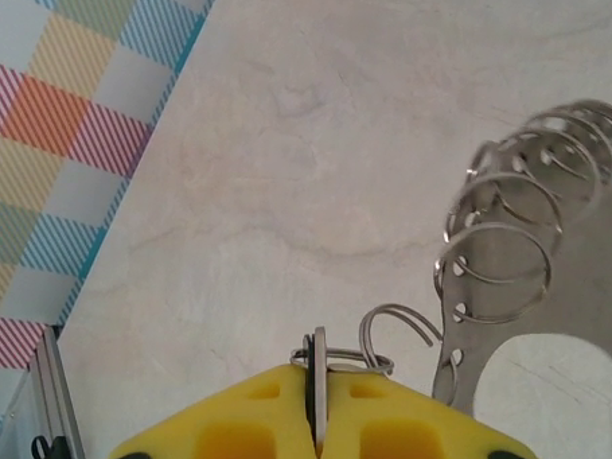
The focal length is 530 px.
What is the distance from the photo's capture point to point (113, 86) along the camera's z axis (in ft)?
2.362

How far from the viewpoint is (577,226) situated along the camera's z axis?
10.07 inches

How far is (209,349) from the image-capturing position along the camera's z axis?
18.87 inches

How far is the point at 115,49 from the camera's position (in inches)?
27.56

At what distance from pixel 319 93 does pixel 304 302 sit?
0.591 feet

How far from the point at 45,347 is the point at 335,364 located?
604mm

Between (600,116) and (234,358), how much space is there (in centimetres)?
32.3

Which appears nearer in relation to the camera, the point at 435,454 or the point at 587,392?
the point at 435,454

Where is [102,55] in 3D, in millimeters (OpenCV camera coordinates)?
(-273, -234, 695)

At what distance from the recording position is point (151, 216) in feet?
2.110

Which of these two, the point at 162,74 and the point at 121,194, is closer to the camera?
the point at 162,74

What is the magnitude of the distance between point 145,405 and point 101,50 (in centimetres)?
45.7

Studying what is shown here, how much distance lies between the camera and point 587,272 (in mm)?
253

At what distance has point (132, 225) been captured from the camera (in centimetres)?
67.8

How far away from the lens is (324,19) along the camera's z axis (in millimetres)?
477

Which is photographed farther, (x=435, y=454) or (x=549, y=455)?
(x=549, y=455)

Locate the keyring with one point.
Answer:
[611,275]

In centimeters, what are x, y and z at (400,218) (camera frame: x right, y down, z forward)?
(6.3, -0.8, 35.2)
